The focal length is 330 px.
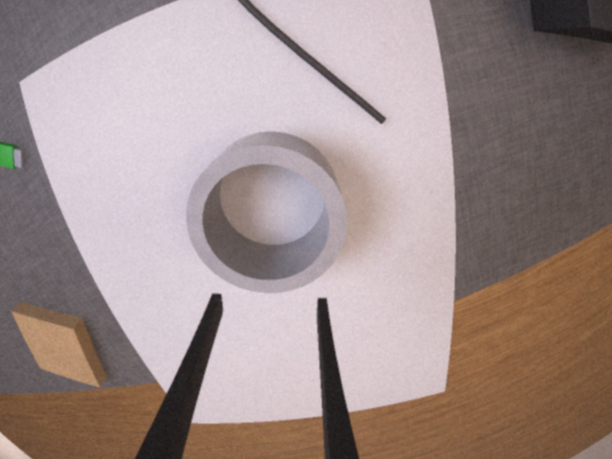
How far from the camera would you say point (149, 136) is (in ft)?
0.71

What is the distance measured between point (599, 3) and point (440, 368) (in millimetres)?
360

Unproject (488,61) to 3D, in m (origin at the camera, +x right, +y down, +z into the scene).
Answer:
(0.132, -0.119, 0.194)

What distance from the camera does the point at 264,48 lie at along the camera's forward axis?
0.632 ft

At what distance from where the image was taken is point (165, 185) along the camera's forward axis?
23.3cm

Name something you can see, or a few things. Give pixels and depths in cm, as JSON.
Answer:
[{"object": "box", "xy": [585, 0], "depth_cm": 11.6}, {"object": "plug", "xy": [8, 155], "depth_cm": 20.8}]

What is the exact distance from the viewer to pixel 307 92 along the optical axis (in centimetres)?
20.6

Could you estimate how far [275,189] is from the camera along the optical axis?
235 millimetres

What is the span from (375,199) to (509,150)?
0.12 metres

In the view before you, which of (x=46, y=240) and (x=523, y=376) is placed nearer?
(x=46, y=240)

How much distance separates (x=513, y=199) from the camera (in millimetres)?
240

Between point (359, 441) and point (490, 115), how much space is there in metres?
2.01

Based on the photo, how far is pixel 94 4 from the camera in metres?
0.17

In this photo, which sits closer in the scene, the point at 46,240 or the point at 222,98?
the point at 222,98

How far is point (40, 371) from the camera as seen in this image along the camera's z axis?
1.148 ft

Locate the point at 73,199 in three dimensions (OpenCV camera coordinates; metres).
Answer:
(-0.197, -0.024, 0.236)

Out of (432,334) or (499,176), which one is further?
(432,334)

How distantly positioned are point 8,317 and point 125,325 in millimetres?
209
